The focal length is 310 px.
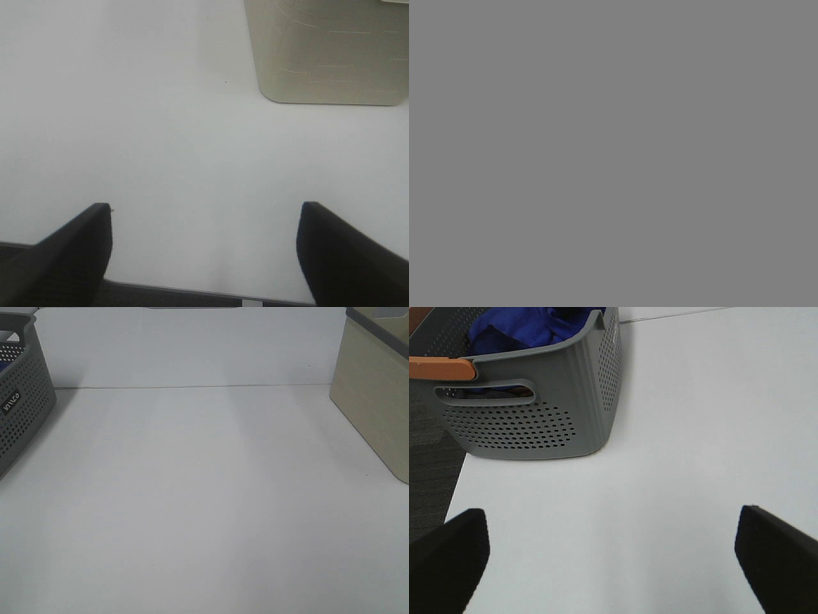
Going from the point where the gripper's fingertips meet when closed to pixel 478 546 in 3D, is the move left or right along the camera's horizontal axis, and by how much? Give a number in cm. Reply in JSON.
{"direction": "left", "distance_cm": 4.7}

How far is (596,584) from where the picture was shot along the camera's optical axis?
13.54 inches

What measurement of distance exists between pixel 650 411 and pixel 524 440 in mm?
202

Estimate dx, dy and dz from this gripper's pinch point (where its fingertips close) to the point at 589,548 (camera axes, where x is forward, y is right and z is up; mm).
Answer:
(251, -27, -88)

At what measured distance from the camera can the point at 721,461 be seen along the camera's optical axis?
0.42 meters

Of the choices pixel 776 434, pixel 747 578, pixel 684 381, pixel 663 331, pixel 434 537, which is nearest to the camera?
pixel 434 537

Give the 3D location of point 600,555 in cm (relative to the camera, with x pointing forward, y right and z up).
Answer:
(36.4, -1.4, -12.5)

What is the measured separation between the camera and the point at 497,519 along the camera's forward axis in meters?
0.41

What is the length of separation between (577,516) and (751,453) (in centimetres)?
24.6

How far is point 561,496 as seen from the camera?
0.42 metres

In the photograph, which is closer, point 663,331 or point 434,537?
point 434,537

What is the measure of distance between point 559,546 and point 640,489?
123 mm

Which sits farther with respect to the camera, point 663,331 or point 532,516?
point 663,331

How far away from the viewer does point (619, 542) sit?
370 millimetres

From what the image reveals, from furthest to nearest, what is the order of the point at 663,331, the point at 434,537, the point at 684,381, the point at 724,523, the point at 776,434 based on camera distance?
the point at 663,331
the point at 684,381
the point at 776,434
the point at 724,523
the point at 434,537

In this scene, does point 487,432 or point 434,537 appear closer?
point 434,537

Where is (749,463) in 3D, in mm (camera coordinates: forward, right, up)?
(415, 179, -22)

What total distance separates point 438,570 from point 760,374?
1.792ft

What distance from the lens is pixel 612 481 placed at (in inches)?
16.79

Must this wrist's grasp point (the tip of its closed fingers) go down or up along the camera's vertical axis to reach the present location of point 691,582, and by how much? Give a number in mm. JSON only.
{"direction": "down", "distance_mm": 111}

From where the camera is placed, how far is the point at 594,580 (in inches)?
13.67

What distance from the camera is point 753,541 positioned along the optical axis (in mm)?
109

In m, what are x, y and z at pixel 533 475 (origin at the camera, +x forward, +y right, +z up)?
(0.451, -0.113, -0.041)

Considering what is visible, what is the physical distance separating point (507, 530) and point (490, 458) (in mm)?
130

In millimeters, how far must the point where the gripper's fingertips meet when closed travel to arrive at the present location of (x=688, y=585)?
251

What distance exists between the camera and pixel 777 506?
372 mm

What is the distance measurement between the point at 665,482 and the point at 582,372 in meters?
0.18
